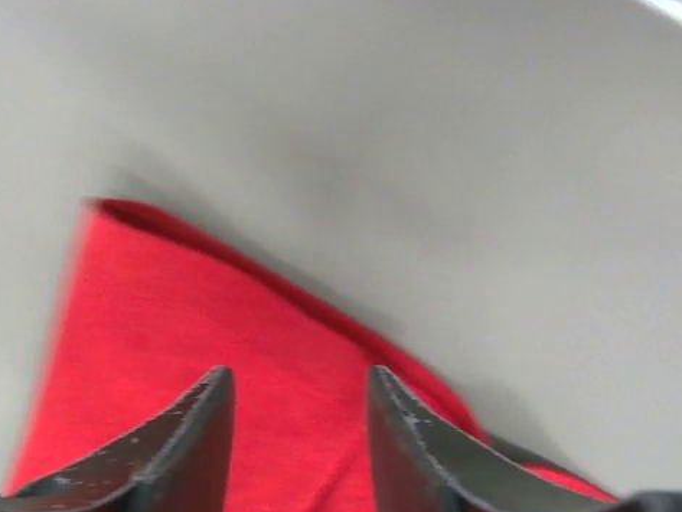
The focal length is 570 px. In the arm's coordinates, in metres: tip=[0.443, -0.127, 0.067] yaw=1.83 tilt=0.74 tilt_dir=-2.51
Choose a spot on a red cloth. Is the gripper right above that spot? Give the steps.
Red cloth: at (163, 306)
Going straight down, the gripper lands at: (344, 333)
Offset right in the image ≈ -0.067 m
Offset up in the image ≈ 0.005 m
Image right, in the arm's axes = (cos(yaw), sin(yaw)) = (cos(1.83), sin(1.83)) = (-0.256, 0.967)
Image up, in the arm's axes = (-sin(yaw), cos(yaw)) = (-0.967, -0.256)
Move = offset right × image right + offset up × image up = -0.067 × (-0.256, 0.967) + 0.005 × (-0.967, -0.256) = (0.012, -0.066) m
Goal = tip + move = (0.443, -0.127) + (0.012, -0.066) = (0.455, -0.193) m
Length of the move = √(0.012² + (-0.066)²) = 0.067 m
Lined up (within 0.02 m)? 0.067 ≥ 0.02, so no
